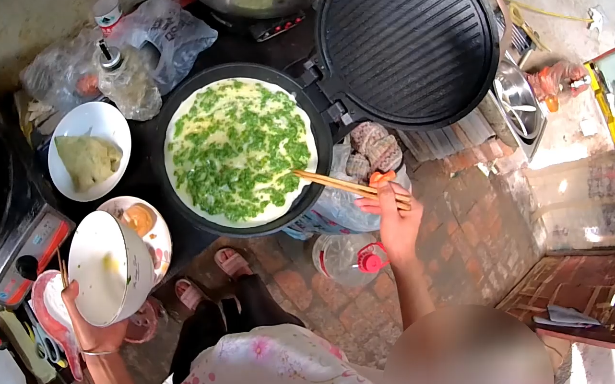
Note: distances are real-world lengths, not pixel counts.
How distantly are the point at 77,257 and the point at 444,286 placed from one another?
1.782m

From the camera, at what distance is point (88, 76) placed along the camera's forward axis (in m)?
0.434

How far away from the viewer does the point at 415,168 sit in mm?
1571

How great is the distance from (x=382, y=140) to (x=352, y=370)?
0.577 meters

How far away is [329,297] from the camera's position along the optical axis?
4.429 ft

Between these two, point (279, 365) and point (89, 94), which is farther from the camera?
point (89, 94)

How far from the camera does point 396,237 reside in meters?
0.385

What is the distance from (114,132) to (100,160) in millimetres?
69

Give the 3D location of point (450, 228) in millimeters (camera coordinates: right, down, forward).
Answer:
(869, 220, 1628)

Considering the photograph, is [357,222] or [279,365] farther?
[357,222]

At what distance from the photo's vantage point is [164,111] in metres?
0.483

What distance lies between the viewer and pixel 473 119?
108.5 cm

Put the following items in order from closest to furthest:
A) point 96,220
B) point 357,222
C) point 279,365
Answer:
point 279,365
point 96,220
point 357,222

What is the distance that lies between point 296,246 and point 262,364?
3.379ft

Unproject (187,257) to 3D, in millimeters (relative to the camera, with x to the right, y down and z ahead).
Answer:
(-225, 125, 515)

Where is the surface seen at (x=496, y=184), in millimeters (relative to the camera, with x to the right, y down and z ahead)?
(1431, -51, 1898)

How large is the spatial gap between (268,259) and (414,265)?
0.975 m

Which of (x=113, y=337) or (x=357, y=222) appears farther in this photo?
(x=357, y=222)

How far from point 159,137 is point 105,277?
27.5 centimetres

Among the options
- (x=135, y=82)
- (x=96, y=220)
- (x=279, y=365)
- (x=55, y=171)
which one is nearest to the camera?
(x=279, y=365)

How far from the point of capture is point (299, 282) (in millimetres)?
1315

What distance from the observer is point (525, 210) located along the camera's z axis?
6.452 ft

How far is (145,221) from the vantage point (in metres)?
0.481
